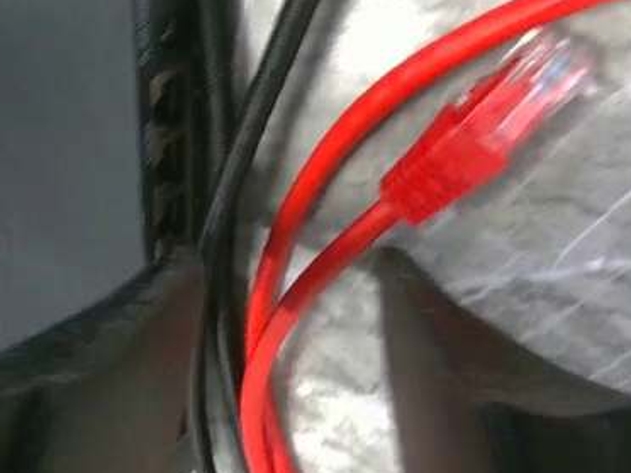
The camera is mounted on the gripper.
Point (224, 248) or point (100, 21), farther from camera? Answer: The farther one is point (224, 248).
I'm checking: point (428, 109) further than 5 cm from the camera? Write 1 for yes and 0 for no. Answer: 1
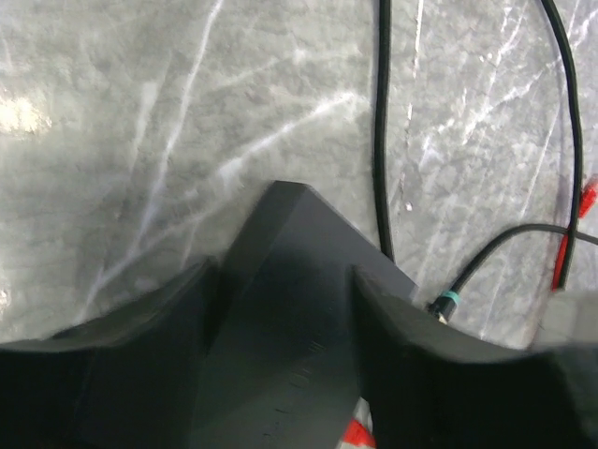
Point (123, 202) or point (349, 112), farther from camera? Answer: The farther one is point (349, 112).
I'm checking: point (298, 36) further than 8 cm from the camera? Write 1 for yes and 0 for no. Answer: 1
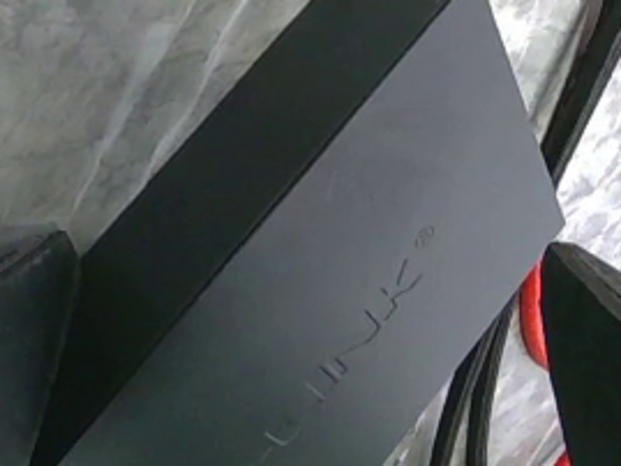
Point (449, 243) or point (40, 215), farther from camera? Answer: The farther one is point (449, 243).
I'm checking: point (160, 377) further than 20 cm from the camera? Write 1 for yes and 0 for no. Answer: 0
